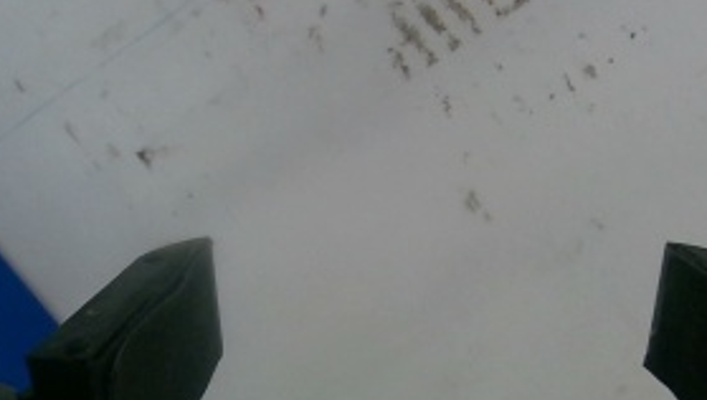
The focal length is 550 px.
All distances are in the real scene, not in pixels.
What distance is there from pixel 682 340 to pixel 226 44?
20.3 centimetres

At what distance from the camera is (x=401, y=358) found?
26.0 cm

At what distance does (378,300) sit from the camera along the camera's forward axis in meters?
0.255

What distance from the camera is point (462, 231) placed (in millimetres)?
248

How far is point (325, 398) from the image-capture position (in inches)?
10.40

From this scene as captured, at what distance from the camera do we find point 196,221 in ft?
0.817

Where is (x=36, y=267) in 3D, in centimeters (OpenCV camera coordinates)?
(-14.3, 3.1, 25.3)

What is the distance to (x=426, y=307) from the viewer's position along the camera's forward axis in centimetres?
25.5

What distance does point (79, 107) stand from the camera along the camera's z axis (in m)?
0.241

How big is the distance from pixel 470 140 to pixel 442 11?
0.181 feet

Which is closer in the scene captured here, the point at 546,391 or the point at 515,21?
the point at 515,21

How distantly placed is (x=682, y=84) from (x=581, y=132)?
48 millimetres

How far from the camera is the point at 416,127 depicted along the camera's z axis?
0.789 feet

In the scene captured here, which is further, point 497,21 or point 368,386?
point 368,386

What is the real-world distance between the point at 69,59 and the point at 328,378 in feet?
0.594

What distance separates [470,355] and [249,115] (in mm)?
151

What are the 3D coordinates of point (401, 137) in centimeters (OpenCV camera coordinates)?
(2.1, -2.7, 24.1)

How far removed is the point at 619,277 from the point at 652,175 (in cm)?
4.9

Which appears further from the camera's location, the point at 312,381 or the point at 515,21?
the point at 312,381

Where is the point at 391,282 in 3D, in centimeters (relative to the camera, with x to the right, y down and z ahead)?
(1.8, 3.8, 25.3)

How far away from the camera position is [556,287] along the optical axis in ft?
0.829
